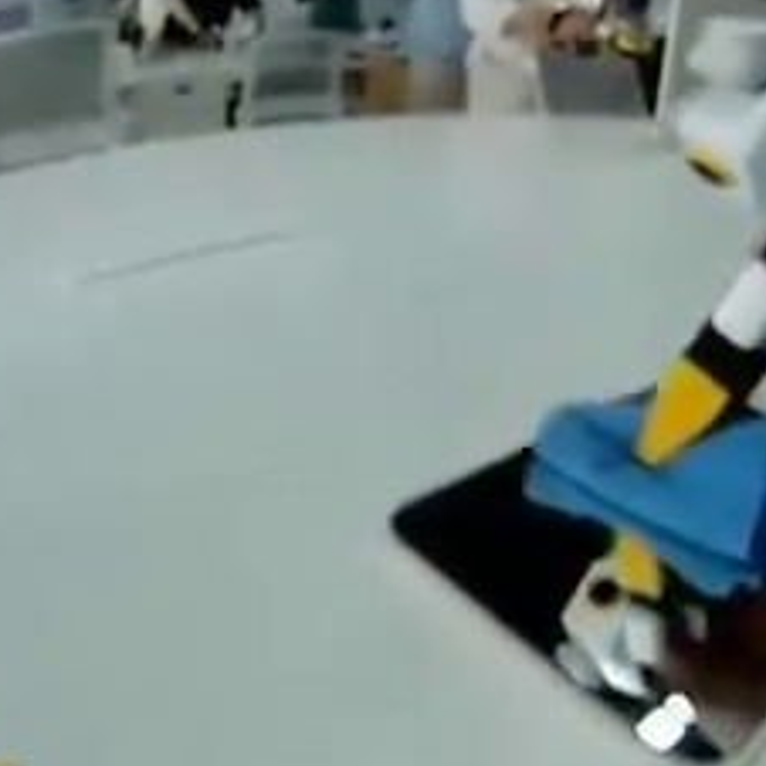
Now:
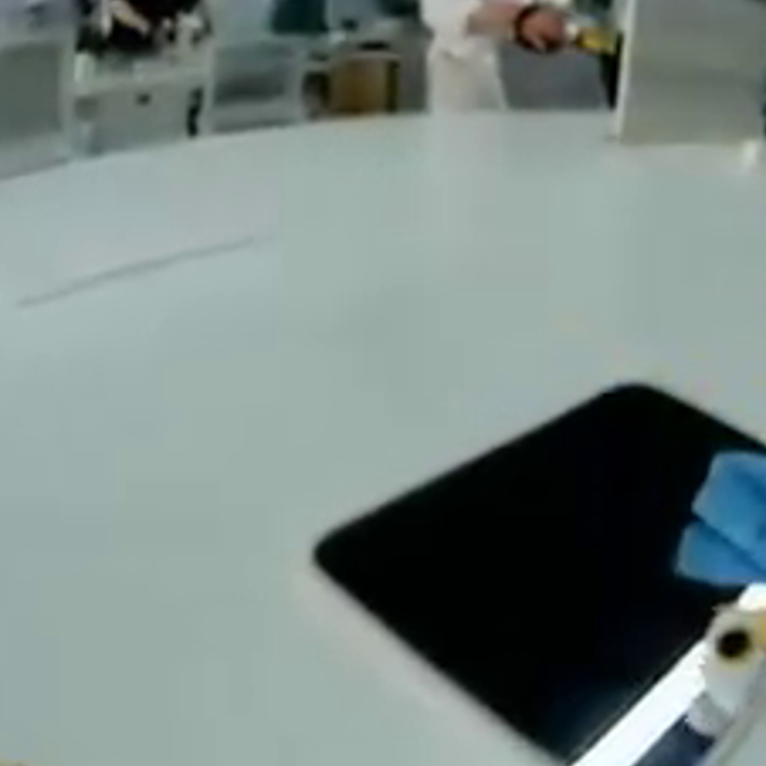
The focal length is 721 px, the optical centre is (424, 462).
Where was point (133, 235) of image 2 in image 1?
[183, 219]
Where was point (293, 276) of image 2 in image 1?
[345, 263]
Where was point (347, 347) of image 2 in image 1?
[403, 332]
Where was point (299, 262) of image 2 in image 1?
[351, 250]
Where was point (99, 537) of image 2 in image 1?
[165, 502]
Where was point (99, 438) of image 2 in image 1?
[161, 409]
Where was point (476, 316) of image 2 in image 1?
[526, 308]
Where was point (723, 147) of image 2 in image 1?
hidden
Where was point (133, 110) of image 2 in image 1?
[172, 101]
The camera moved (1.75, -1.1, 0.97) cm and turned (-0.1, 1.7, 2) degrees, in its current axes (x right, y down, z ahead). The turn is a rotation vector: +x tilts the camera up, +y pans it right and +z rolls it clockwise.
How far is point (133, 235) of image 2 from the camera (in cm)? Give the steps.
Same point in image 1: (183, 219)
Lens distortion: too large to triangulate
Depth by eye ≈ 62.9 cm
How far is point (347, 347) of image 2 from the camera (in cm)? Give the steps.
Same point in image 1: (403, 332)
Lens distortion: small
With the camera's turn undone = (403, 332) rotated by (0.1, -1.7, -2) degrees = (377, 332)
Disparity in x = 377 − 347 = 30 px
Pixels from centre = 377 − 424 = -47 px
Depth = (focal length × move right − pixels from centre × move ahead) / disparity = (721 × 1.75 − (-47) × 0.97) / 30 = (1261.75 − (-45.59)) / 30 = 1307.34 / 30 = 43.6 cm
